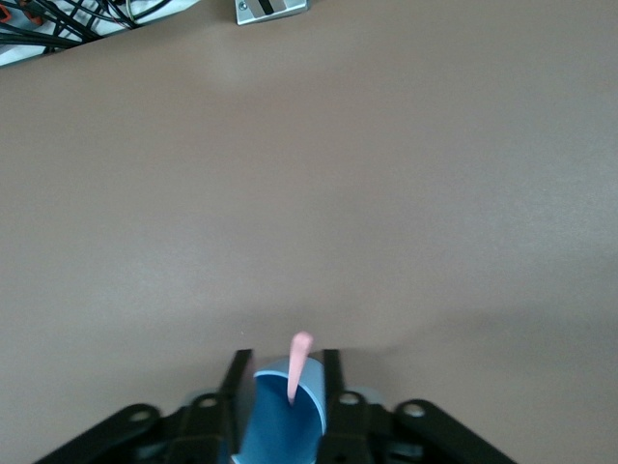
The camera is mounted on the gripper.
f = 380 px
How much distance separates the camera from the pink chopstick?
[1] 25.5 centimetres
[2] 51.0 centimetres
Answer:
[1] 25.5 centimetres
